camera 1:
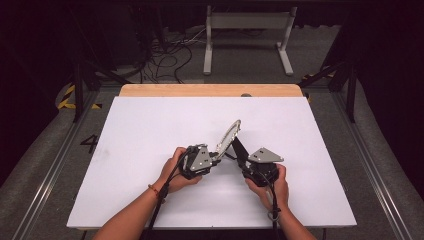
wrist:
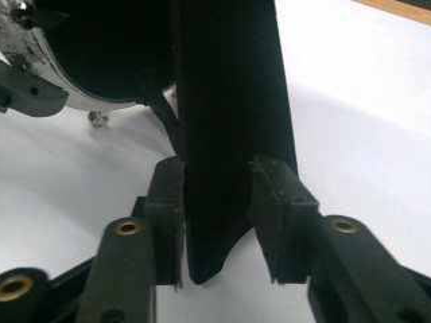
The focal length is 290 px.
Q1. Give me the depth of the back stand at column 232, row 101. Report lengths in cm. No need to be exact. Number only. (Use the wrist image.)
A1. 10

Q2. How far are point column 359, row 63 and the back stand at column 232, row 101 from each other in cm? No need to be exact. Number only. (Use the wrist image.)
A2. 20

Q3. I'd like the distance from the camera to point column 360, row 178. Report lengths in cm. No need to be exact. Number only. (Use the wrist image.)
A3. 18

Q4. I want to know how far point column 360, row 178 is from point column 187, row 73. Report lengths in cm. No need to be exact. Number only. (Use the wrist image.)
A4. 13

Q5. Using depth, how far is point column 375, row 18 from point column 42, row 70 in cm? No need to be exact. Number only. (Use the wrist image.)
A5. 32

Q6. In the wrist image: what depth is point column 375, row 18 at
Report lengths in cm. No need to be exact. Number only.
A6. 31

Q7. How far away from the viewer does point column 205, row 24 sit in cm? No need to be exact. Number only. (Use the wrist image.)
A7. 10

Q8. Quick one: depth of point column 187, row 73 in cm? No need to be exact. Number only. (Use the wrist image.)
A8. 9

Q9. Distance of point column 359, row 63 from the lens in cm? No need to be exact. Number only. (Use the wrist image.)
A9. 25

